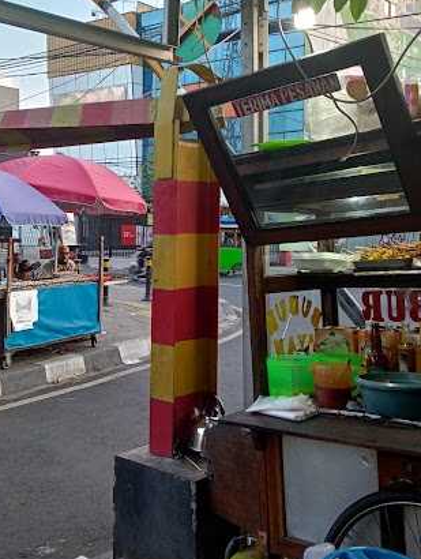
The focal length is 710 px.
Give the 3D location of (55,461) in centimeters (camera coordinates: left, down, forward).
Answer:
(127, 148, 583)

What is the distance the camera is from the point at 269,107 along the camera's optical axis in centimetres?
276

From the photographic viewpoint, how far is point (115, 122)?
12.8ft

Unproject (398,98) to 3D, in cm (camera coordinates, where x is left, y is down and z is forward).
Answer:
(-64, -62, 245)

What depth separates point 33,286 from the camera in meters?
9.19

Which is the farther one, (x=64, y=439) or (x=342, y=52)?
(x=64, y=439)

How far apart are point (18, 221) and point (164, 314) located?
5.29m

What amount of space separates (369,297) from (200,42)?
6.42 feet

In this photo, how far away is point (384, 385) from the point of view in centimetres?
307

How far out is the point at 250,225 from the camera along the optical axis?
3.10m

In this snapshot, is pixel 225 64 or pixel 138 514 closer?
pixel 138 514

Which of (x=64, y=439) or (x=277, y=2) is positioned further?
(x=64, y=439)

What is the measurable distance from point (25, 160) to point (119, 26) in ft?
23.5

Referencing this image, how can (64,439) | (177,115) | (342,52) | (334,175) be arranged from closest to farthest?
(342,52) < (334,175) < (177,115) < (64,439)

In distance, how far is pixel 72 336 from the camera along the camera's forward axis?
390 inches

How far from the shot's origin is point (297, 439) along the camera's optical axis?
120 inches

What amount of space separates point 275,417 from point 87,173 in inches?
333

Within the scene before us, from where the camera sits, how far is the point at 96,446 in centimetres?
624

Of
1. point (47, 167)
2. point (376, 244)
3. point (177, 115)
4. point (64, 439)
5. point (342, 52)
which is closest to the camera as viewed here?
point (342, 52)

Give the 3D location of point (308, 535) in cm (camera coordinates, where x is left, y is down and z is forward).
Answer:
(-40, 106, 307)

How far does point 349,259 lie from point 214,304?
0.74 metres

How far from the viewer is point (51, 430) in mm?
6718

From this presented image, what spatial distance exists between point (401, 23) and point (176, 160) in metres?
3.61
